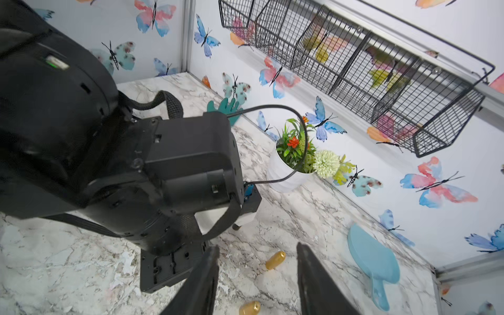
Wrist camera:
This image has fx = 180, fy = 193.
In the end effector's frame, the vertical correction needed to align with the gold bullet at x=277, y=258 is 22.9 centimetres down.
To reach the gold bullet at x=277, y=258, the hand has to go right.
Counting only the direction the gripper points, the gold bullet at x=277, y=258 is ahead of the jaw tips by 16.1 centimetres.
